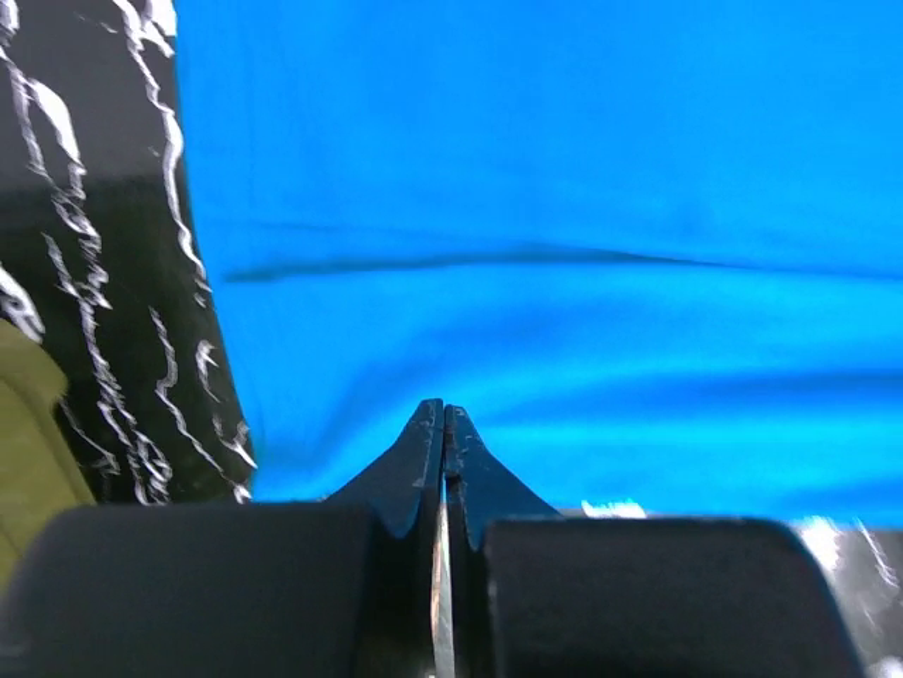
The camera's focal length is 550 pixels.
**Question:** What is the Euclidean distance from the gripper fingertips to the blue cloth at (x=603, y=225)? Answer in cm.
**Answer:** 8.3 cm

